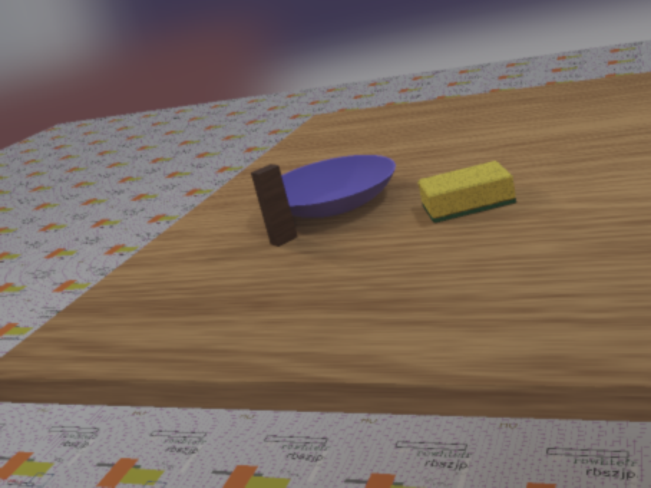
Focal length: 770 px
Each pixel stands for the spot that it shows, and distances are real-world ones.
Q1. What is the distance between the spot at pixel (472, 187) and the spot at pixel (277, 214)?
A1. 0.235 m

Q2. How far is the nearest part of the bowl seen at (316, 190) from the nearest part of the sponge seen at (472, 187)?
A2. 0.045 m

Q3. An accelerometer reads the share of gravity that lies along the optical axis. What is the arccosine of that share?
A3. 68 deg

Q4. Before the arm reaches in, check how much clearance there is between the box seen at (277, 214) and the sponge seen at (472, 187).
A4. 0.160 m

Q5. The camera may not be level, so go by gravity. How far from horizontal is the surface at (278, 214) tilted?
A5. 90 deg

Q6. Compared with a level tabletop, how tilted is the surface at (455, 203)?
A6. 89 deg

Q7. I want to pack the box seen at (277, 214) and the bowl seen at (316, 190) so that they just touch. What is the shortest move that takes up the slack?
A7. 0.006 m

